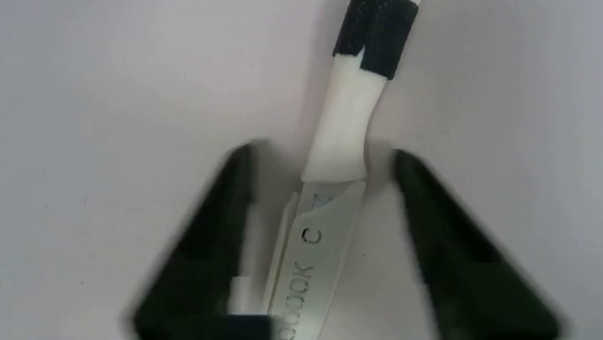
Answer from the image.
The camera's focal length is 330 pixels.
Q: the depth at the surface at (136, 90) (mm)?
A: Approx. 129 millimetres.
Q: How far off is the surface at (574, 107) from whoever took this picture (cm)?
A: Approx. 13.7 centimetres.
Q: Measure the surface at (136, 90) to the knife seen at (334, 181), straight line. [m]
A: Approx. 0.086 metres.
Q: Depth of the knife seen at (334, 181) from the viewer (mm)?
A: Approx. 121 millimetres.
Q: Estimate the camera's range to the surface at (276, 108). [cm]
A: Approx. 13.3 centimetres.
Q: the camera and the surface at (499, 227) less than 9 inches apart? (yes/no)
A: Yes.
